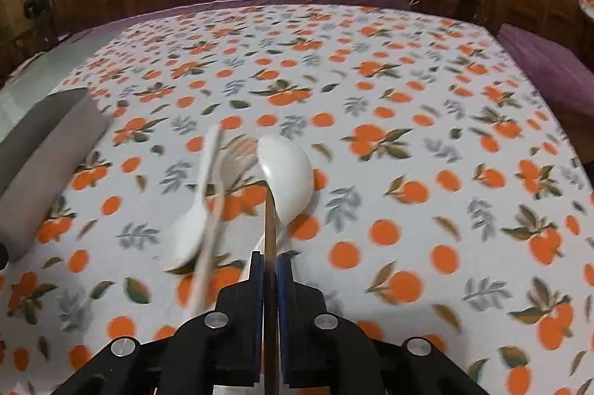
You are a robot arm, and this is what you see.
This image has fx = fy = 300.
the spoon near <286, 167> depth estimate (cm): 18.1
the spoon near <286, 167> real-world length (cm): 5.3
